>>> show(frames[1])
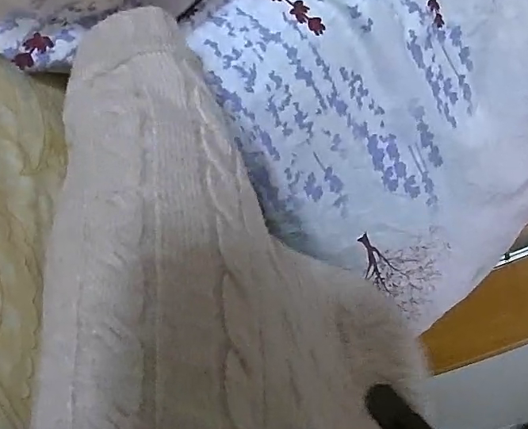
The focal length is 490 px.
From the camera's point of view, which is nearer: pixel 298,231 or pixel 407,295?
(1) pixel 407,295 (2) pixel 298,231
2
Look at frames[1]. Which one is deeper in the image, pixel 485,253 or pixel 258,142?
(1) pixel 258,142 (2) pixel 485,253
2
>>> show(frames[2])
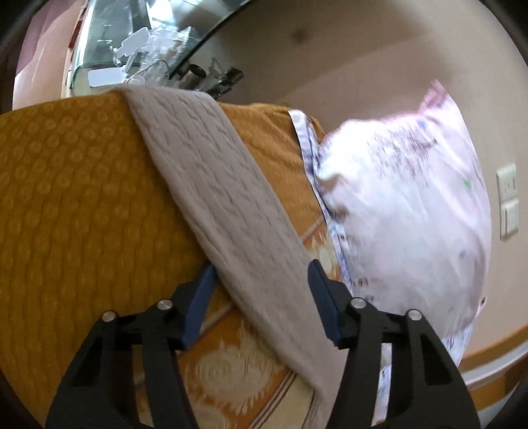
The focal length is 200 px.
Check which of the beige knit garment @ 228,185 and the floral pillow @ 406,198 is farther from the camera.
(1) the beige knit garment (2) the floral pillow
2
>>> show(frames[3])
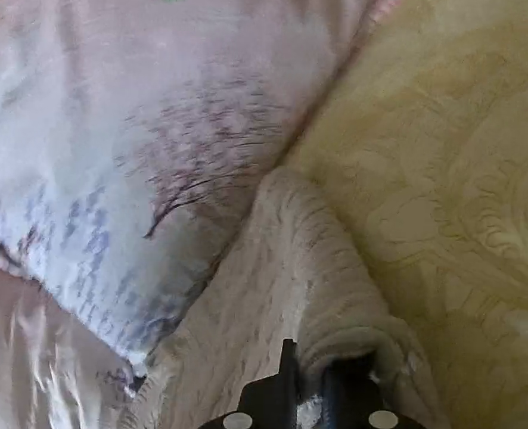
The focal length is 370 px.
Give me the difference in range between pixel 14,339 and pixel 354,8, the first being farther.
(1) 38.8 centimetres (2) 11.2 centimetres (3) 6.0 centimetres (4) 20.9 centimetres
2
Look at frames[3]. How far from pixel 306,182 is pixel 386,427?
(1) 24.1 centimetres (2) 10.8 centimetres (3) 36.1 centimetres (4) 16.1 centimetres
4
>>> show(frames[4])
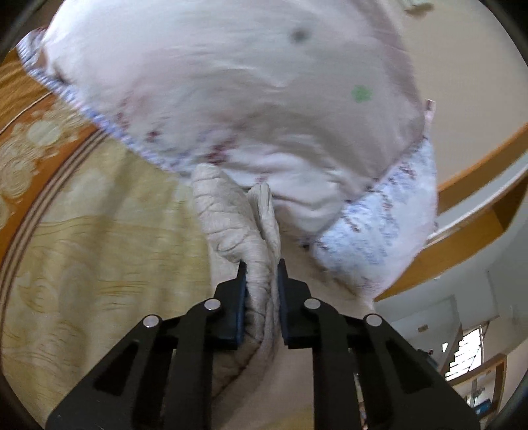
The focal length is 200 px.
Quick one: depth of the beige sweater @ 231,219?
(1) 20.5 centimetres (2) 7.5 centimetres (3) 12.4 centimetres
3
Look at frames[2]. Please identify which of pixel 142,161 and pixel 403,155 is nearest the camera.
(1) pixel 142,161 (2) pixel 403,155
1
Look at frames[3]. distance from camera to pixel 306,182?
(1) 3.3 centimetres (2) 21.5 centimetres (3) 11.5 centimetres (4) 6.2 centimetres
2
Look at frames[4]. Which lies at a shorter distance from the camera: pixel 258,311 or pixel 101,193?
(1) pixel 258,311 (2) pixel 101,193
1
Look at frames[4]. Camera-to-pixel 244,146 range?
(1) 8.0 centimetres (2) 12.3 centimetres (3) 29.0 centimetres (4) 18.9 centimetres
4
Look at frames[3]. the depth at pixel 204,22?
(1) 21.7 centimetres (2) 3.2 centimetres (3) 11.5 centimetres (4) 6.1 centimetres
1
